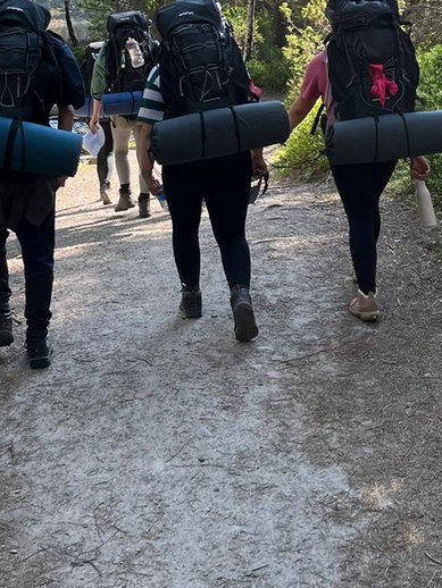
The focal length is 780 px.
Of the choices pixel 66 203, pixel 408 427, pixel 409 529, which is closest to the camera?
pixel 409 529

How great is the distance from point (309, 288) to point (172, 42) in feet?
6.77

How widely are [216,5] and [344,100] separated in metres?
0.90

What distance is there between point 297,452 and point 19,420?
4.43ft

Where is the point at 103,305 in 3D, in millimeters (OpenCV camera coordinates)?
(-801, 65, 5446)

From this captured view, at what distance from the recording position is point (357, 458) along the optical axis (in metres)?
3.55

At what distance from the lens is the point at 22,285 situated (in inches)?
238

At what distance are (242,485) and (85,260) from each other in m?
3.60

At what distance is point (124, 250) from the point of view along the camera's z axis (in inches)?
269

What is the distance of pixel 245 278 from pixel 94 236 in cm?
318

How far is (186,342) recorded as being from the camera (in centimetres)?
472

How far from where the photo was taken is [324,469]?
348 centimetres

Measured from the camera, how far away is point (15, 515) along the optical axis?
3.26m

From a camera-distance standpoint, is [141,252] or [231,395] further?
[141,252]

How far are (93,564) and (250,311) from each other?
190cm

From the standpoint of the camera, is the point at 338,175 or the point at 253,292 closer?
the point at 338,175

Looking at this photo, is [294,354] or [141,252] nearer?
[294,354]

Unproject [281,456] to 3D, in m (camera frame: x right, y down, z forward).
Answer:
(0.25, 0.68, 3.58)

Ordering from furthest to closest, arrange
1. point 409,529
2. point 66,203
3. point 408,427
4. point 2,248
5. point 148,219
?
point 66,203 → point 148,219 → point 2,248 → point 408,427 → point 409,529

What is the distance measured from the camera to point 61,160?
3.96 meters

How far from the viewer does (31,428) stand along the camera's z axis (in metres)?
3.88

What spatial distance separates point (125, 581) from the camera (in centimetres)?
291

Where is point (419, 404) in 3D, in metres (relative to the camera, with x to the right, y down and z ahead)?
(0.94, 0.50, 3.95)
